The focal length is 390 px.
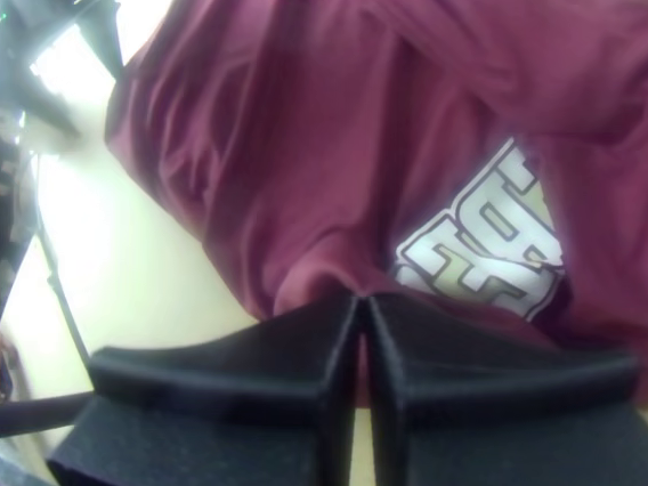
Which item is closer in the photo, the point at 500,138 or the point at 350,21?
the point at 500,138

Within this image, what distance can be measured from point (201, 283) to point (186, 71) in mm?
184

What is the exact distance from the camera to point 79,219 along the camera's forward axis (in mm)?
371

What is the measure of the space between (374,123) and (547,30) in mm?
133

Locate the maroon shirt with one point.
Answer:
[332, 160]

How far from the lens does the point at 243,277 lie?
25.3 centimetres

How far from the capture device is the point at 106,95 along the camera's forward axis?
37.7 cm

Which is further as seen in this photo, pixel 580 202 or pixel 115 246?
pixel 115 246

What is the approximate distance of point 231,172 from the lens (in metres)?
0.267

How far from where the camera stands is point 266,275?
24.6 cm

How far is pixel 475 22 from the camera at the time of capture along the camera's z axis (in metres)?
0.213

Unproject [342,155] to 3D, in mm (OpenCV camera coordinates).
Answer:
(12, -56, 249)

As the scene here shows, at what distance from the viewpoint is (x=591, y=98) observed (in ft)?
0.592

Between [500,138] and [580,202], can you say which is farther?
[500,138]

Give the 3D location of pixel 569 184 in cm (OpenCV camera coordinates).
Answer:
(13.0, -2.8, 17.8)

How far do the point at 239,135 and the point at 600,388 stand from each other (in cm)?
26.6

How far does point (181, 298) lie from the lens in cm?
30.1

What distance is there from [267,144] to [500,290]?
18.1cm
